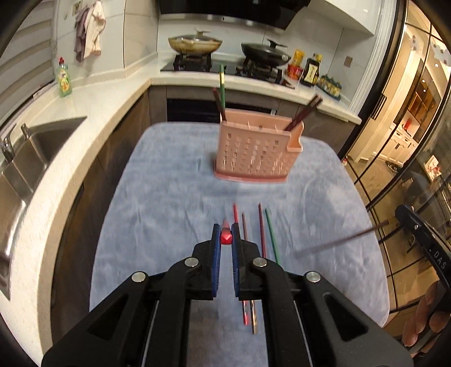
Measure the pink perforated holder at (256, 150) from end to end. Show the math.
Physical span ≈ 16.1 cm
Opposite edges: (255, 182), (264, 113)
Span in pixels = √((264 − 255)² + (182 − 113)²) = 70 px
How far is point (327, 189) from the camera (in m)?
0.438
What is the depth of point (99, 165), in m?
0.400
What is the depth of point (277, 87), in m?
0.791
